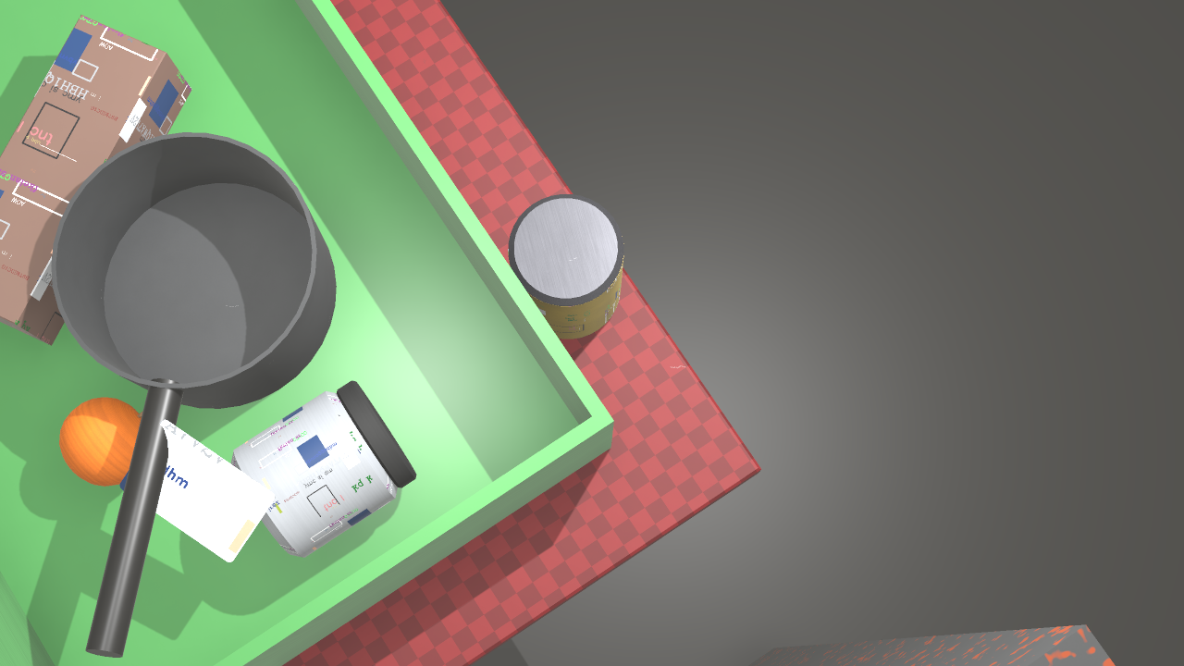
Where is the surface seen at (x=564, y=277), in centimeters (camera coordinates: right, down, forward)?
(-1.7, -3.5, 96.6)

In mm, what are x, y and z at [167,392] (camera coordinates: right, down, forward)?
(-267, 38, 962)

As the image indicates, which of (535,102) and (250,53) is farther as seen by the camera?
(535,102)

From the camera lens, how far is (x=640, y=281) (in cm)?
178.2

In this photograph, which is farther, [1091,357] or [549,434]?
[1091,357]

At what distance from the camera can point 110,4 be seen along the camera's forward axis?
1.118 m

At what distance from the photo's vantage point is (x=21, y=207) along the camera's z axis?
1012 millimetres

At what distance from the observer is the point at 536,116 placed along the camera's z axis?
5.986ft

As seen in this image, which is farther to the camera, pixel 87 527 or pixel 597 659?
pixel 597 659

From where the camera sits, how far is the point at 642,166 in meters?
1.812

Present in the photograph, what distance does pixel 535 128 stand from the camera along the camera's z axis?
1821 millimetres

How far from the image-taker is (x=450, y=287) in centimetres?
107.4

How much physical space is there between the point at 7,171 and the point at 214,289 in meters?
0.155

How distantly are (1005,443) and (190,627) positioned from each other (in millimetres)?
1035

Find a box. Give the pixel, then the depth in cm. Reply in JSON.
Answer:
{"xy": [66, 146], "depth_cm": 102.1}

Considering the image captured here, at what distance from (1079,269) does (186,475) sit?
1.182 m

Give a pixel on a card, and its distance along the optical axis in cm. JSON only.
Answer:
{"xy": [208, 496], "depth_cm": 95.8}

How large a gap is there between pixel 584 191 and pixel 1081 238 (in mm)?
588

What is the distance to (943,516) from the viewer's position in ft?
5.662
